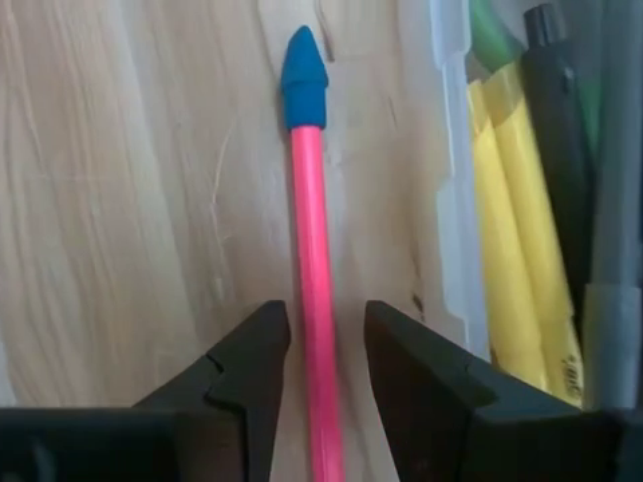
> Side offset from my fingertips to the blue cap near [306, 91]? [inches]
0.2 in left
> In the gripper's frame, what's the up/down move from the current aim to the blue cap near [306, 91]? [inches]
2.1 in up
